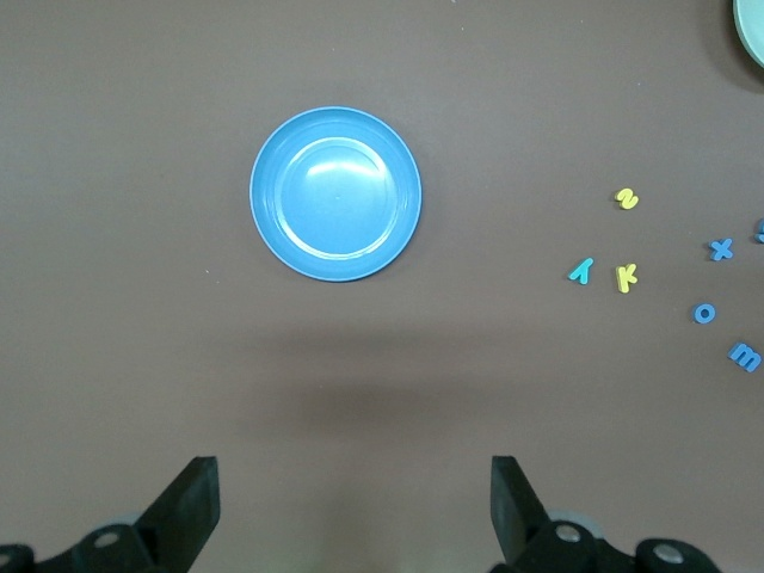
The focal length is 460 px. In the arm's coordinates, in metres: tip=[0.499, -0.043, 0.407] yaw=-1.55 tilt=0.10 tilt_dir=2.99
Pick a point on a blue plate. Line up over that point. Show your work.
Blue plate: pixel (336, 193)
Where the gripper would land: (382, 280)
Offset right in the picture ≈ -0.052 m
Offset up in the picture ≈ 0.105 m
Picture right, in the arm's axes = (cos(yaw), sin(yaw)) = (cos(-1.55), sin(-1.55)) = (0.021, -1.000)
Picture up, in the arm's axes = (-sin(yaw), cos(yaw)) = (1.000, 0.021)
Move = offset right · picture right + offset up · picture up = -0.052 · (0.021, -1.000) + 0.105 · (1.000, 0.021) = (0.104, 0.054) m
New position = tip + move = (0.499, -0.043) + (0.104, 0.054) = (0.603, 0.011) m
Length of the move = √(0.104² + 0.054²) = 0.117 m
Already lined up (within 0.02 m)? 0.117 ≥ 0.02, so no
